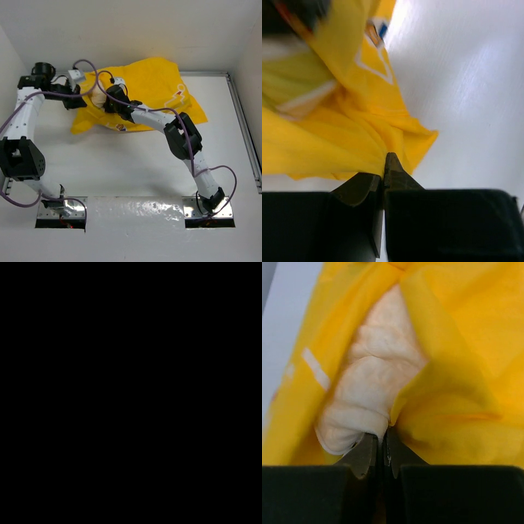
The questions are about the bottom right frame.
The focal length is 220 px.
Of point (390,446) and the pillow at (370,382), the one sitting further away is the pillow at (370,382).
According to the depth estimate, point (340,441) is 12.3 cm from the camera.
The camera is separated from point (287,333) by 40.5 cm.
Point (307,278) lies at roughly 41.7 cm from the camera.
